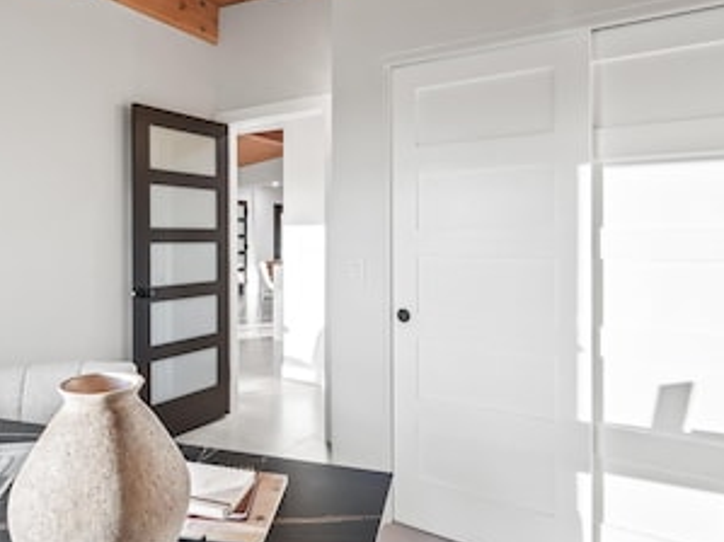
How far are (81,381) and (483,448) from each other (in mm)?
1955

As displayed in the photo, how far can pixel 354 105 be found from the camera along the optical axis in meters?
2.64

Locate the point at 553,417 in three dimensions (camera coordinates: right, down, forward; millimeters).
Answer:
(680, 527, 2384)

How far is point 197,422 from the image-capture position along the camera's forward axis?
3705 millimetres

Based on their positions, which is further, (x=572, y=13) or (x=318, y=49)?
(x=318, y=49)

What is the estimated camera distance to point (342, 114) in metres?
2.66

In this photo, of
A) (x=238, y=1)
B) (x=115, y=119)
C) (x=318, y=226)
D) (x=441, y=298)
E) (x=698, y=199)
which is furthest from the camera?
(x=318, y=226)

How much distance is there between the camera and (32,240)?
2623 mm

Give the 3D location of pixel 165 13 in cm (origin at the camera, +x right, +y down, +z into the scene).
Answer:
(-119, -155, 325)

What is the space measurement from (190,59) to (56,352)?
1947 millimetres

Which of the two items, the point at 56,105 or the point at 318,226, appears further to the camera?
the point at 318,226

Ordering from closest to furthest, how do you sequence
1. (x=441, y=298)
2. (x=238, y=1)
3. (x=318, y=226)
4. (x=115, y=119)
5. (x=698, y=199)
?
(x=698, y=199) → (x=441, y=298) → (x=115, y=119) → (x=238, y=1) → (x=318, y=226)

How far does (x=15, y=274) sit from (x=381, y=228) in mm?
1702

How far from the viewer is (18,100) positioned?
249 centimetres

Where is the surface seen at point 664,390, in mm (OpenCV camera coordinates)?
(1007, 392, 2243)

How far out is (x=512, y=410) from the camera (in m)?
2.46

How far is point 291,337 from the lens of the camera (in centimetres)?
536

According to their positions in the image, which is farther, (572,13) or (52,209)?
(52,209)

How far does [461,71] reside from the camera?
96.2 inches

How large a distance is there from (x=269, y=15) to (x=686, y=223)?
8.62ft

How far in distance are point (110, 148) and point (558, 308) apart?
2.34 m

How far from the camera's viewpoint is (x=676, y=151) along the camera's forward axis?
7.05ft

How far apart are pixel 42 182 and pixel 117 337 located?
949mm
